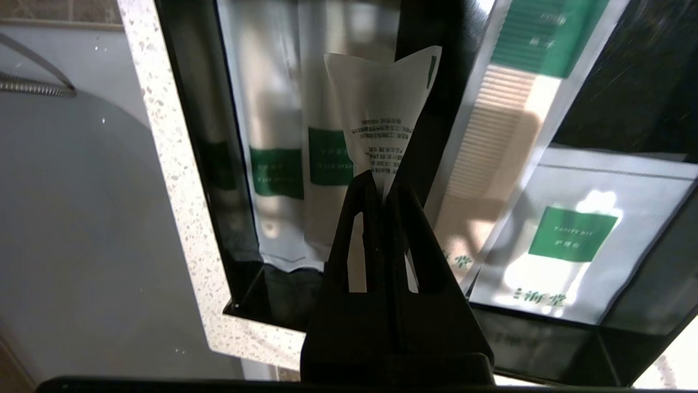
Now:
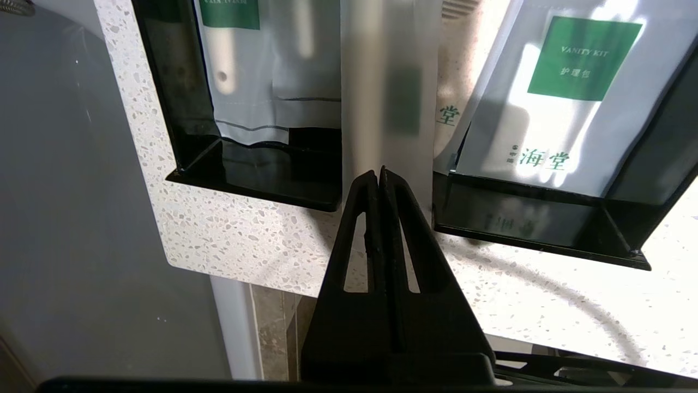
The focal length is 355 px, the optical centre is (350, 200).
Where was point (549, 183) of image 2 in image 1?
[551, 314]
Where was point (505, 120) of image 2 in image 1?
[510, 270]
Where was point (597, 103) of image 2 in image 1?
[588, 263]
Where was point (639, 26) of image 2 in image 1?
[615, 218]
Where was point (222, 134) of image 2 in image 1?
[265, 261]
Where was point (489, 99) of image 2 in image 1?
[496, 254]
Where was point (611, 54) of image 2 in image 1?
[595, 234]
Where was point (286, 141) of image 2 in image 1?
[320, 268]
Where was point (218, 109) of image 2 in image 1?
[263, 246]
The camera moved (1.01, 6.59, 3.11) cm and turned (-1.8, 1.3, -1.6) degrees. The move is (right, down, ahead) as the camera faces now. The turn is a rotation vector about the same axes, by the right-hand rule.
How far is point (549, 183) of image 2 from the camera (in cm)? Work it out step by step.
In image 1: (551, 314)
Lens distortion: small
Corrected for the turn = (551, 314) rotated by (1.8, -1.3, 1.6) degrees = (536, 306)
Disparity in y = 306 - 183 = 123 px
Pixels from centre = 306 - 200 = 106 px
Depth = (focal length * move down - pixels from centre * move ahead) / disparity = (355 * 6.59 - 106 * 3.11) / 123 = (2339.45 - 329.66) / 123 = 2009.79 / 123 = 16.3 cm
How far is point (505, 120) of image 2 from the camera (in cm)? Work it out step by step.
In image 1: (510, 270)
Lens distortion: small
Corrected for the turn = (510, 270) rotated by (1.8, -1.3, 1.6) degrees = (498, 262)
Disparity in y = 262 - 120 = 142 px
Pixels from centre = 262 - 200 = 62 px
Depth = (focal length * move down - pixels from centre * move ahead) / disparity = (355 * 6.59 - 62 * 3.11) / 142 = (2339.45 - 192.82) / 142 = 2146.63 / 142 = 15.1 cm
